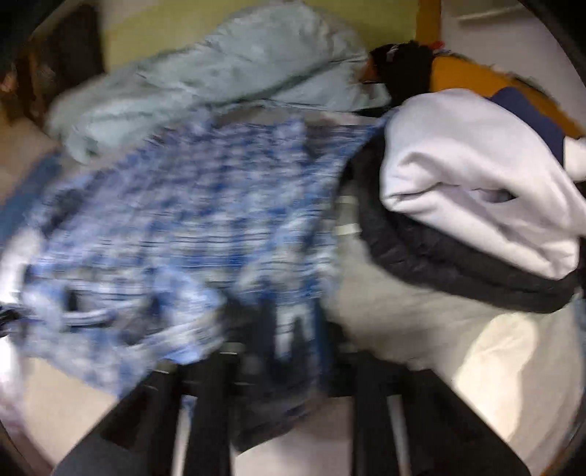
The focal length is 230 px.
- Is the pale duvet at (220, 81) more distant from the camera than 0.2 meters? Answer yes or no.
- yes
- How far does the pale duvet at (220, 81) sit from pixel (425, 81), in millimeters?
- 657 millimeters
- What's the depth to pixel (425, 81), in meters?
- 0.500 meters
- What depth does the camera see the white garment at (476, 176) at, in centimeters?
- 12.0 centimeters
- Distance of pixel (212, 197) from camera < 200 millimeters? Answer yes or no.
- no
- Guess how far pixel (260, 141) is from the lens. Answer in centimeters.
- 38.8 centimeters
